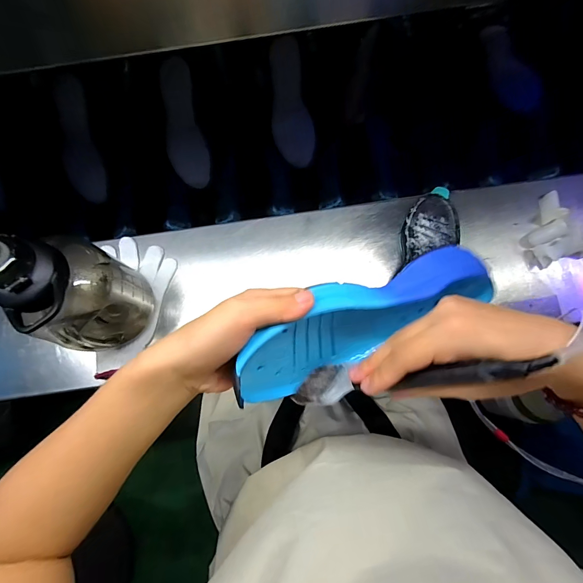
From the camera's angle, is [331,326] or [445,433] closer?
[331,326]

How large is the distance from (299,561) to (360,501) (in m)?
0.06

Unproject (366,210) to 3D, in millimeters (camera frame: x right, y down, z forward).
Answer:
(124, -135, 572)

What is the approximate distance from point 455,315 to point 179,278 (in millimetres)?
448

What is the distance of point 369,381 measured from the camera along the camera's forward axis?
238mm

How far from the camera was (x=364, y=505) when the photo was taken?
0.24 metres

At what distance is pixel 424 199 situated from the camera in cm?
54.2

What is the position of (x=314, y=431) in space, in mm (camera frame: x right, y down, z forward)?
(28, 170, 410)

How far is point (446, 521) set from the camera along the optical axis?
0.23 m

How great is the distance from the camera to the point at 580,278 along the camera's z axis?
0.53m

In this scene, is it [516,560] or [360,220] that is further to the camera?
[360,220]

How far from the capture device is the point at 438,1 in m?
0.60

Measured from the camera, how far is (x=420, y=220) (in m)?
0.54

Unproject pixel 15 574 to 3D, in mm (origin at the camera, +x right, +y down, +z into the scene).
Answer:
(-173, 178, 211)

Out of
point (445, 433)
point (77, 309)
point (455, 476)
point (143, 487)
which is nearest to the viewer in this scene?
point (455, 476)

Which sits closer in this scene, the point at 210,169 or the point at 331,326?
the point at 331,326

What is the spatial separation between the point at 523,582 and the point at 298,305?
19.4 cm

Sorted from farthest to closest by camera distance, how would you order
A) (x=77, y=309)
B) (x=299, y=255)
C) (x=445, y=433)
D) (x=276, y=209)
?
(x=276, y=209) → (x=299, y=255) → (x=445, y=433) → (x=77, y=309)

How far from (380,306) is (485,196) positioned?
40.2 centimetres

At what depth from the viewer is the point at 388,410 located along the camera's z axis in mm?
462

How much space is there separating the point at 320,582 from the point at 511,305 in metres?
0.49

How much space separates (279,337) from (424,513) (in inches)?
6.16

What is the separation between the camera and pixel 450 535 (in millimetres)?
214
